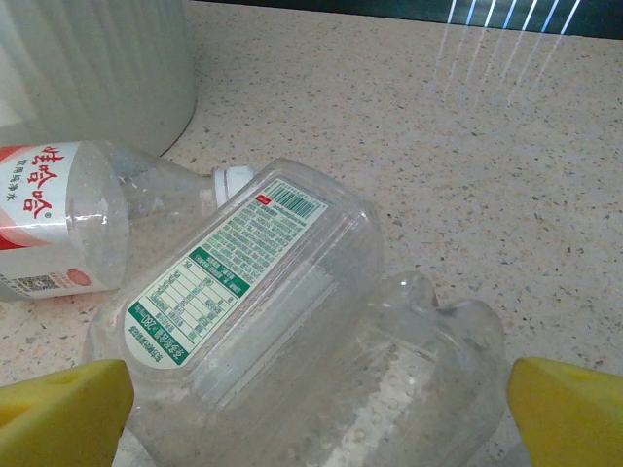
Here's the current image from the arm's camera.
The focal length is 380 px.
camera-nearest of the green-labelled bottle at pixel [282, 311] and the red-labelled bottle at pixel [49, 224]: green-labelled bottle
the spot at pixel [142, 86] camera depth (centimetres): 21.5
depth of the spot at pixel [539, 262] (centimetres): 20.2
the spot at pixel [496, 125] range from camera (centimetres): 27.7
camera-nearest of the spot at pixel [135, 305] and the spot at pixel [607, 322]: spot at pixel [135, 305]
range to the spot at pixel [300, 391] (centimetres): 10.8
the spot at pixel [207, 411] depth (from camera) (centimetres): 10.6
